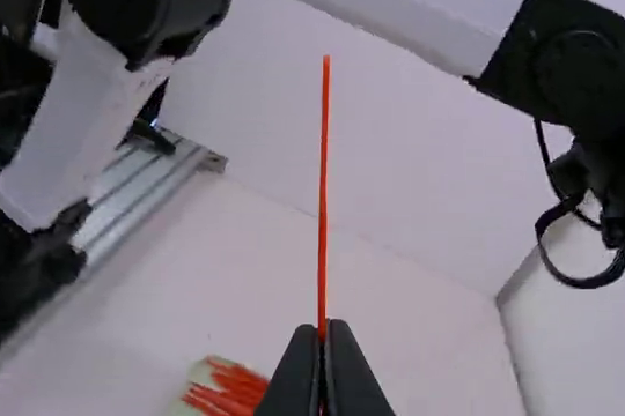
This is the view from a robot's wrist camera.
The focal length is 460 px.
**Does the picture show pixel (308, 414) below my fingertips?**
Yes.

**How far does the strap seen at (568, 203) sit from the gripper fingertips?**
22.7 cm, roughly.

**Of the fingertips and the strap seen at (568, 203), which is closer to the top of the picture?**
The strap seen at (568, 203) is nearer the top of the picture than the fingertips.

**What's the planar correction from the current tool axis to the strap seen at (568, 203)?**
Go 14.6 cm right and 5.6 cm down.

